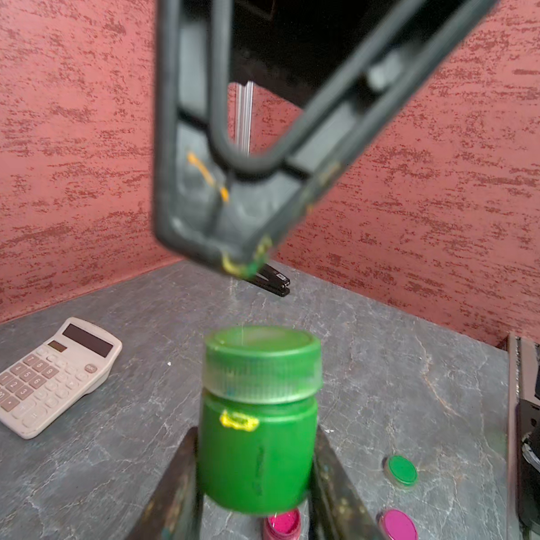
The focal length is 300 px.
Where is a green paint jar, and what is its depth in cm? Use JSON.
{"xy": [263, 362], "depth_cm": 6.9}
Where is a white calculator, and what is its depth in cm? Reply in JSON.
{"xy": [65, 368], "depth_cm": 41.4}
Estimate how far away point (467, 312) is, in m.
0.660
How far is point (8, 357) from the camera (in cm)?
45.4
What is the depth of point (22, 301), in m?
0.572
